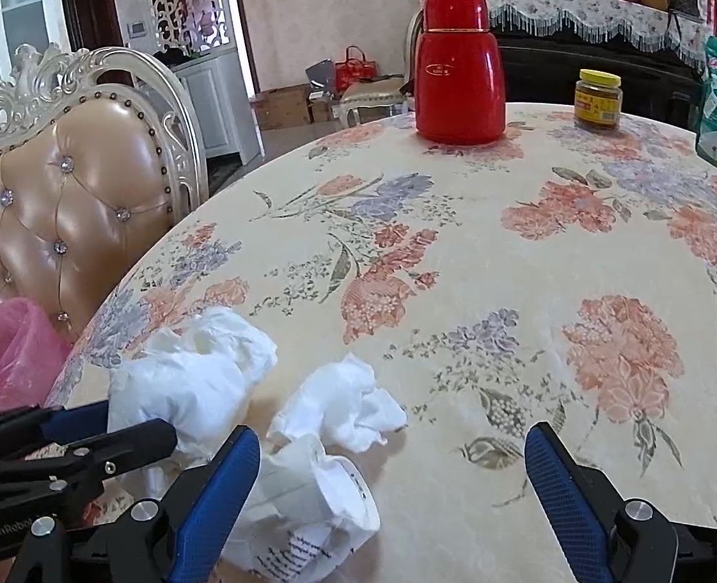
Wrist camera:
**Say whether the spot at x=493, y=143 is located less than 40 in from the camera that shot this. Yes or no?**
yes

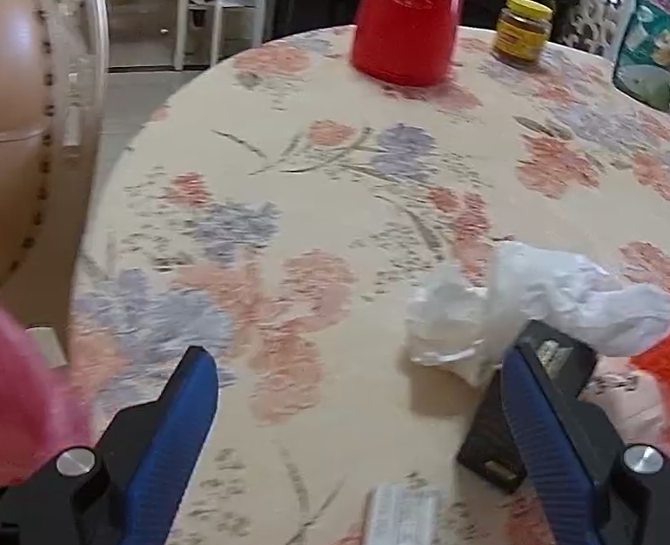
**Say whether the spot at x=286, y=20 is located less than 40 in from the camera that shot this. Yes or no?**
no

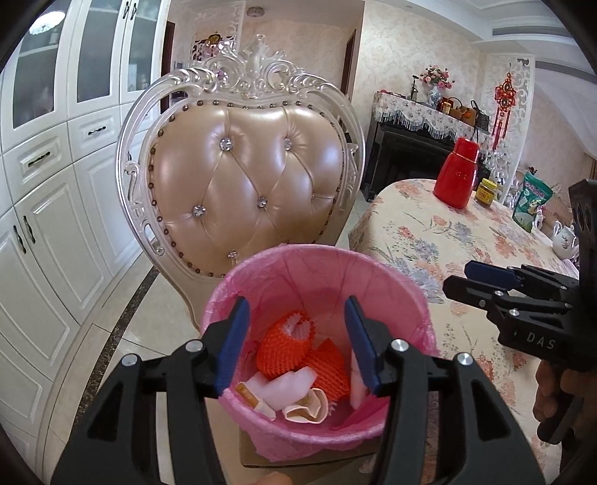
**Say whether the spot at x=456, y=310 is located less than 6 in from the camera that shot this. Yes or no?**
no

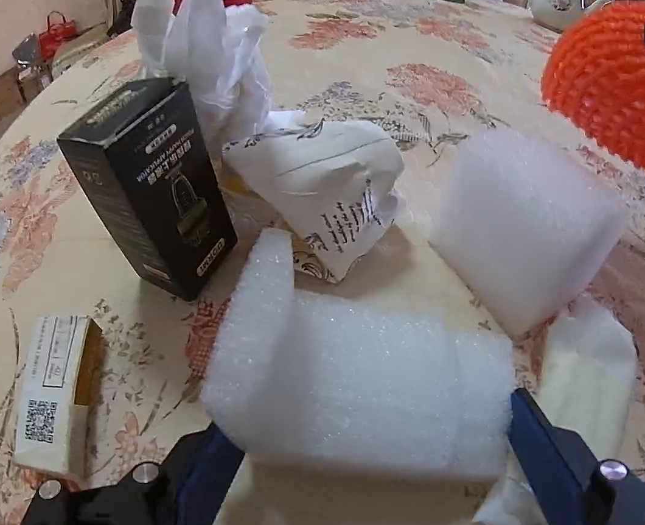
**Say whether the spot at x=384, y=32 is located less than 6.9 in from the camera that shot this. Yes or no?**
no

